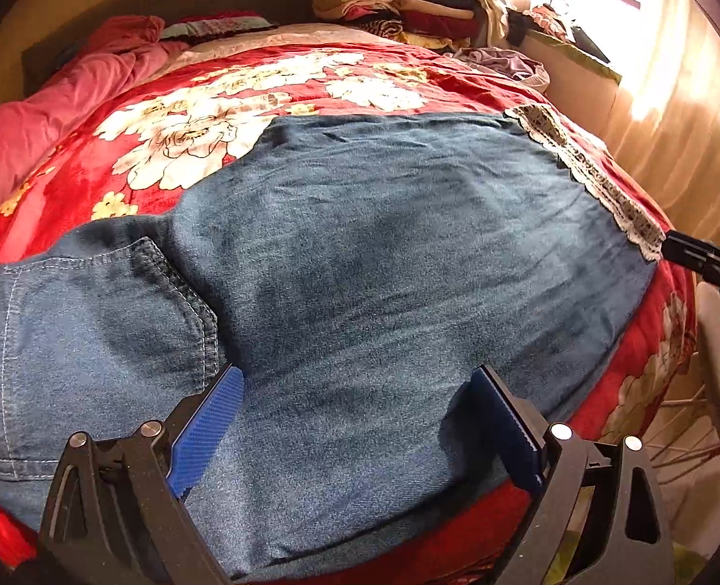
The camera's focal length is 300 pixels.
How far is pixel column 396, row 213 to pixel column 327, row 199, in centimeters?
About 3.4 centimetres
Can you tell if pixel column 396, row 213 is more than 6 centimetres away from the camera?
Yes
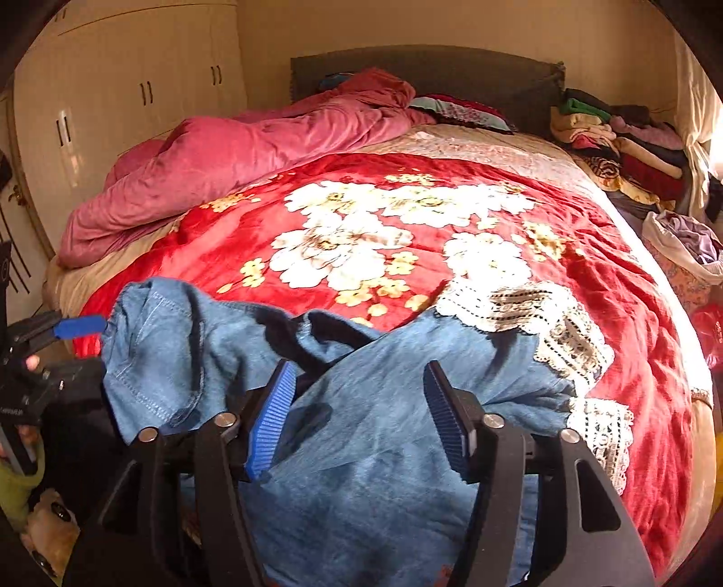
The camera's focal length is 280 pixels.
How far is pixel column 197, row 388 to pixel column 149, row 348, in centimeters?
About 6.9 centimetres
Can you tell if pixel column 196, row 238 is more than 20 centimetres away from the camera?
Yes
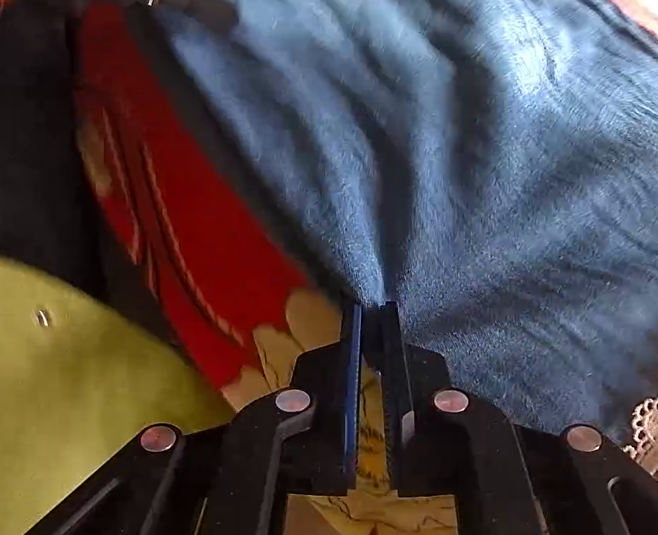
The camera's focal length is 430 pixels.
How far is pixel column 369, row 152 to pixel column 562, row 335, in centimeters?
About 8.0 centimetres
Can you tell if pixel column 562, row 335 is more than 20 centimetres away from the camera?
No
